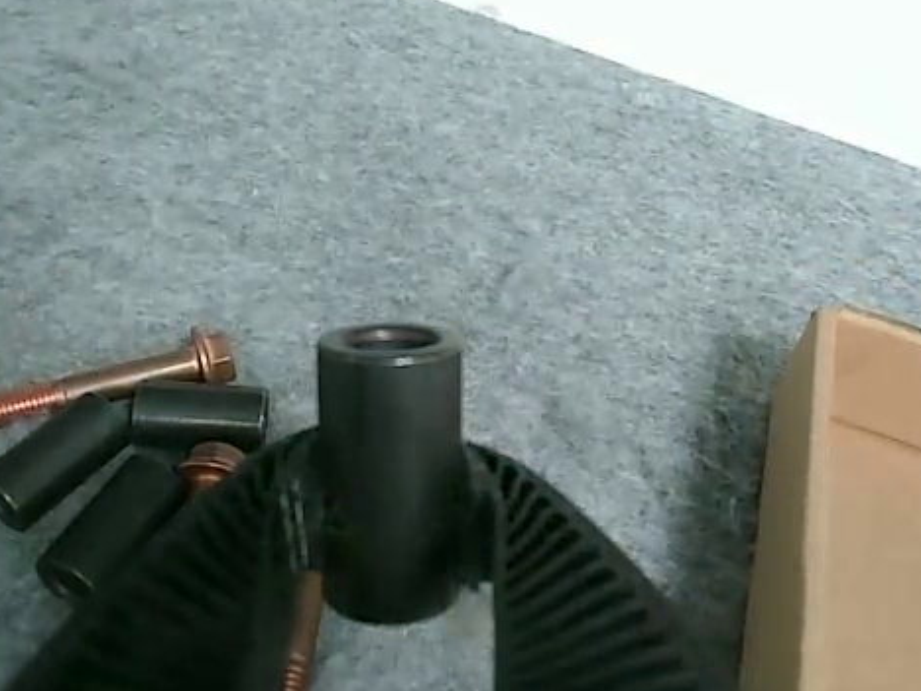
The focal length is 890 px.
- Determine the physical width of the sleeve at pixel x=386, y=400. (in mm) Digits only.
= 19
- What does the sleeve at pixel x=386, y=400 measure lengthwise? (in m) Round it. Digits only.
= 0.04
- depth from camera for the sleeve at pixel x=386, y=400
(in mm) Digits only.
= 112
